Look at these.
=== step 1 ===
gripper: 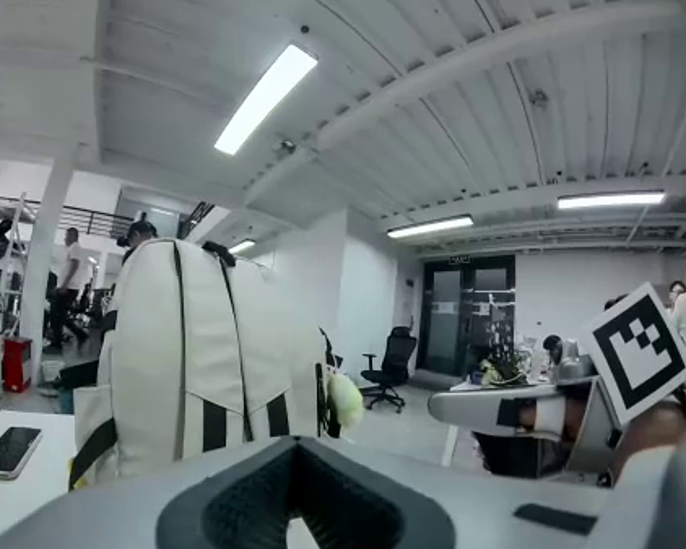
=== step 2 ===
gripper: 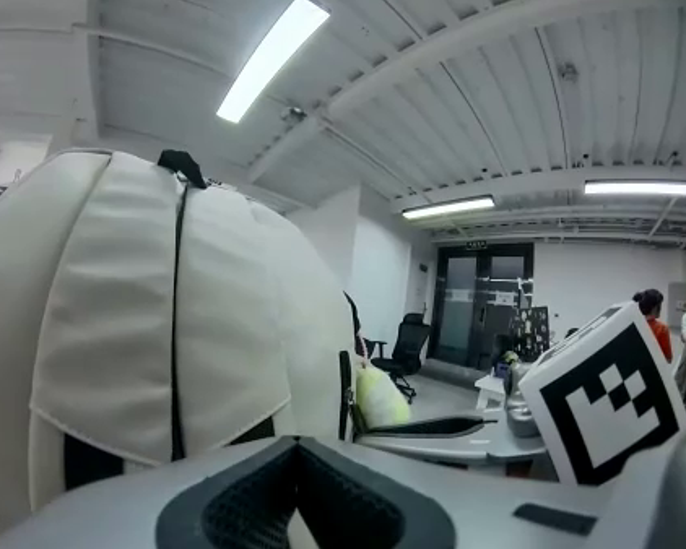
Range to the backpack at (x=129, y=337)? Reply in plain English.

Judging by eye, the backpack at (x=129, y=337) is 0.08 m from the camera.

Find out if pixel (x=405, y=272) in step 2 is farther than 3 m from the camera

yep

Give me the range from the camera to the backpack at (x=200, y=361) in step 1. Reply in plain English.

Seen from the camera, the backpack at (x=200, y=361) in step 1 lies at a depth of 0.22 m.

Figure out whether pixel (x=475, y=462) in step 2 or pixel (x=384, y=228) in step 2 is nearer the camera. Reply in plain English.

Between pixel (x=384, y=228) in step 2 and pixel (x=475, y=462) in step 2, the one that comes first in depth is pixel (x=475, y=462) in step 2.

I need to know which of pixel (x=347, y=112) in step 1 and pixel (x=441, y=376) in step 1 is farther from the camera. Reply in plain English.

From the camera's viewpoint, the farther of pixel (x=347, y=112) in step 1 and pixel (x=441, y=376) in step 1 is pixel (x=441, y=376) in step 1.

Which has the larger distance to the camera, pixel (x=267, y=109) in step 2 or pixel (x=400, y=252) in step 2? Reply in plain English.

Of pixel (x=267, y=109) in step 2 and pixel (x=400, y=252) in step 2, the more remote from the camera is pixel (x=400, y=252) in step 2.

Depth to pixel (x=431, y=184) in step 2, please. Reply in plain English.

Measured from the camera, pixel (x=431, y=184) in step 2 is 3.50 m away.

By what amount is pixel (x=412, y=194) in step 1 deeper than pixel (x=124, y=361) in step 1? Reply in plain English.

Compared with pixel (x=124, y=361) in step 1, pixel (x=412, y=194) in step 1 is farther from the lens by 3.29 m.

